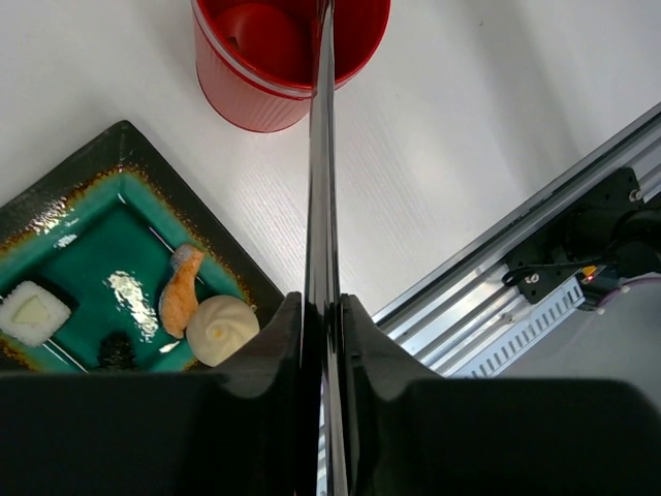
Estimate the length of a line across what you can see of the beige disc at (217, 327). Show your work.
Real size ≈ 5.5 cm
Edges: (192, 348), (247, 304)
Size in the image = sqrt((247 - 192)^2 + (348 - 304)^2) = 70 px
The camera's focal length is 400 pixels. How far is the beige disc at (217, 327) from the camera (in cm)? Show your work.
Depth = focal length * real size / size in the image = 400 * 5.5 / 70 = 31.4 cm
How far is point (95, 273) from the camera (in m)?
0.319
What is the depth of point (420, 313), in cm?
42.6
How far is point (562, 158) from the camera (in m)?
0.451
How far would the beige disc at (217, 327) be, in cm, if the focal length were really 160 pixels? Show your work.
Depth = focal length * real size / size in the image = 160 * 5.5 / 70 = 12.6 cm
